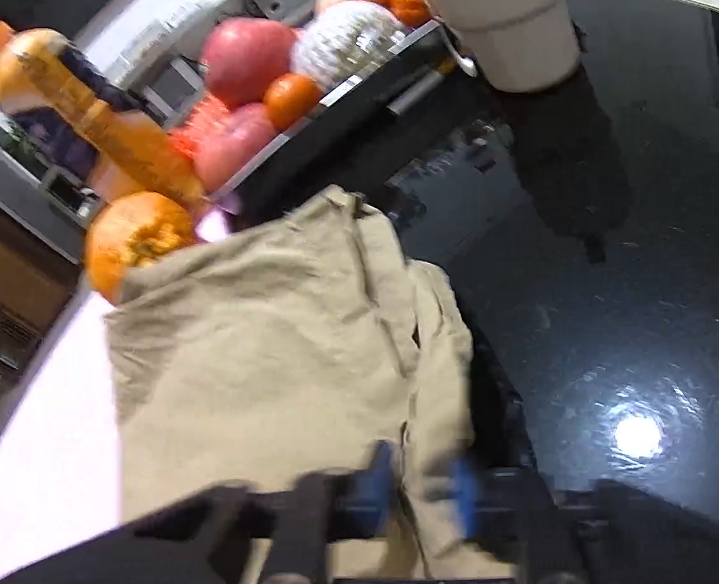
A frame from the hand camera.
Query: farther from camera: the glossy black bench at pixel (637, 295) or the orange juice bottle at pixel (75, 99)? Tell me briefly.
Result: The orange juice bottle, I'd say.
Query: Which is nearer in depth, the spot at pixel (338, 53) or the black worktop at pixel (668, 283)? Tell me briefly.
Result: Closer: the black worktop at pixel (668, 283)
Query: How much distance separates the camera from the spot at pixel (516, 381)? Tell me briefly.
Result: Roughly 17.0 centimetres from the viewpoint.
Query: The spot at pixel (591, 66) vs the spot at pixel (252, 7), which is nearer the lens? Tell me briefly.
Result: The spot at pixel (591, 66), it seems.
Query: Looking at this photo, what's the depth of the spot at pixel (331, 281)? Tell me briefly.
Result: Looks like 19.2 centimetres.
